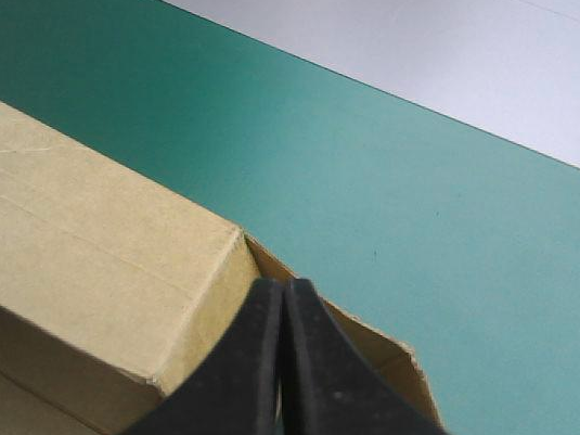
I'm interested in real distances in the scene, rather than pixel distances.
The Euclidean distance from the spot at 62,103 to the spot at 300,232 measures 29.5 cm.
Relative to the camera, the spot at 300,232 sits at a depth of 53.1 cm.
By my estimate, the spot at 296,175 is 56.7 cm from the camera.
Out of the spot at 141,18 and the spot at 262,329, closest to the camera is the spot at 262,329.
